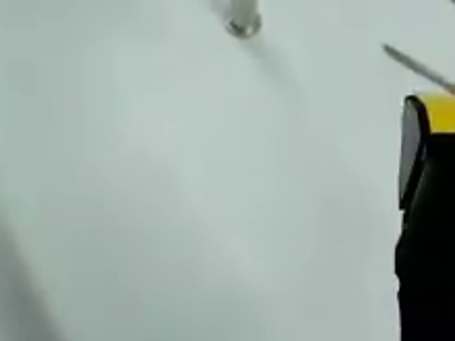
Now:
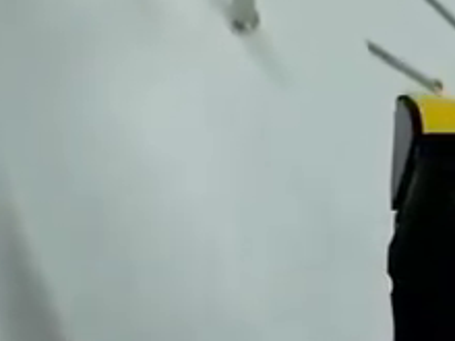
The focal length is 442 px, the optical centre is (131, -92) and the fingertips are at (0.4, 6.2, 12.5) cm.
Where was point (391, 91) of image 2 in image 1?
[400, 91]
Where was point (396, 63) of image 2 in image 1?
[415, 66]
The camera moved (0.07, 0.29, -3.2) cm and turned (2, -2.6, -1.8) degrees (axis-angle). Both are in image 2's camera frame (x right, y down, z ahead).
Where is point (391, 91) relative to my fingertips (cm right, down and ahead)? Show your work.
Same point in image 1: (400, 91)
Lens distortion: too large to triangulate
Estimated depth ≈ 18.9 cm
Right of the camera ≈ 13.7 cm
Down from the camera ≈ 9.7 cm
From the fingertips = (right, down, depth) − fingertips = (13.7, 9.7, 18.9) − (0.4, 6.2, 12.5) = (13.3, 3.5, 6.4) cm
Would the fingertips close on that exact spot? no
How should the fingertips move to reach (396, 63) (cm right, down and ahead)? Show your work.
Same point in image 1: (415, 66)
Lens distortion: too large to triangulate
Estimated depth ≈ 20.1 cm
Right of the camera ≈ 14.6 cm
Down from the camera ≈ 8.6 cm
From the fingertips = (right, down, depth) − fingertips = (14.6, 8.6, 20.1) − (0.4, 6.2, 12.5) = (14.2, 2.4, 7.6) cm
Would the fingertips close on that exact spot? no
